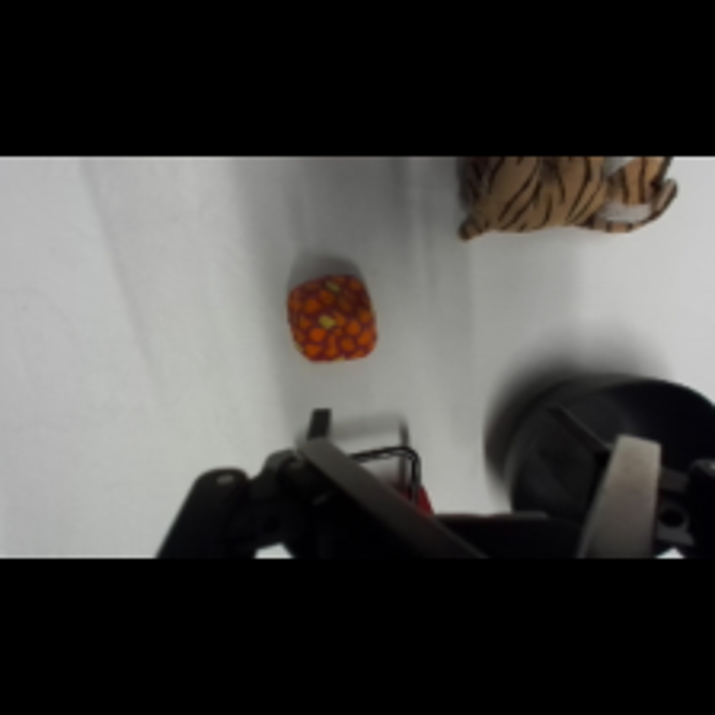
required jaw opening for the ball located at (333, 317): 6.0cm.
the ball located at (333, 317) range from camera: 25.8cm.
